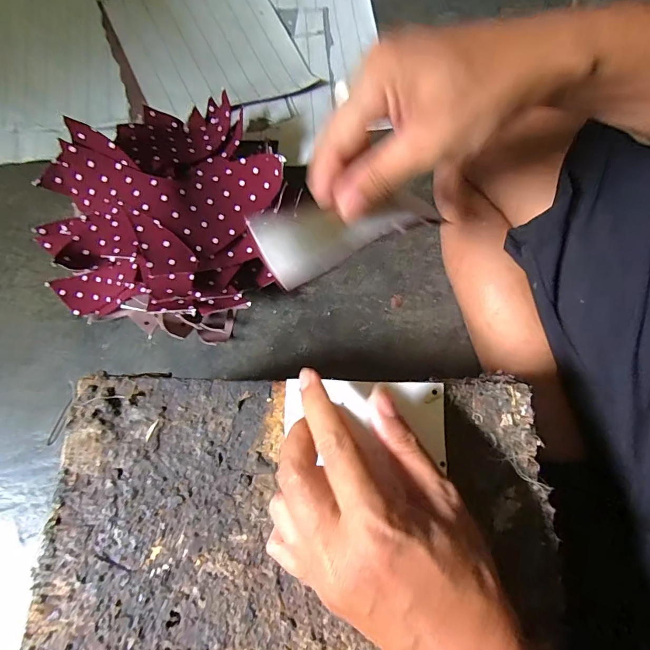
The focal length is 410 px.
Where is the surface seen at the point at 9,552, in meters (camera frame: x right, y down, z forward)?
(-0.305, 0.220, 0.399)

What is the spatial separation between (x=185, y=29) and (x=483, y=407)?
1.991ft

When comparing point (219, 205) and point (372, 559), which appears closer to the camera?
point (372, 559)

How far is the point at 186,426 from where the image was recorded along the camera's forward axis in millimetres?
264

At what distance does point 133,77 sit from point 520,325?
1.829 ft

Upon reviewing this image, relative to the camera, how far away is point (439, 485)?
211 mm

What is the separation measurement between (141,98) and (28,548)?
0.529m

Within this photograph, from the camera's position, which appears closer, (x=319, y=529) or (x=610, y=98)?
(x=319, y=529)

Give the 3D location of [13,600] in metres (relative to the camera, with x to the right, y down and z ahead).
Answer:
(-0.294, 0.260, 0.389)

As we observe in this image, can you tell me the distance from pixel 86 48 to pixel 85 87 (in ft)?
0.218

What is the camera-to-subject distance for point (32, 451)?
42.4 cm

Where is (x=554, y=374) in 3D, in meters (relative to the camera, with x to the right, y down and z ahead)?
(0.196, 0.043, 0.353)

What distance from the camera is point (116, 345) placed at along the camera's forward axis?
0.454m

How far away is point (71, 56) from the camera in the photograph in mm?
553

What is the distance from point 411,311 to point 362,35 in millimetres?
391

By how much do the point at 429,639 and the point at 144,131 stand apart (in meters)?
0.482

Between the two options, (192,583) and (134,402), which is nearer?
(192,583)

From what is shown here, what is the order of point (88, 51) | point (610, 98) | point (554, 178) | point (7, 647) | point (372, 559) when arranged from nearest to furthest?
1. point (372, 559)
2. point (610, 98)
3. point (554, 178)
4. point (7, 647)
5. point (88, 51)

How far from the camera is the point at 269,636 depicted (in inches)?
9.19

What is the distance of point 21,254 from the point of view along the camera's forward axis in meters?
0.480

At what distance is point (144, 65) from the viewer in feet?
1.771

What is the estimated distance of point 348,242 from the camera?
25.9 centimetres

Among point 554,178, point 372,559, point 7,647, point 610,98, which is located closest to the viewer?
point 372,559
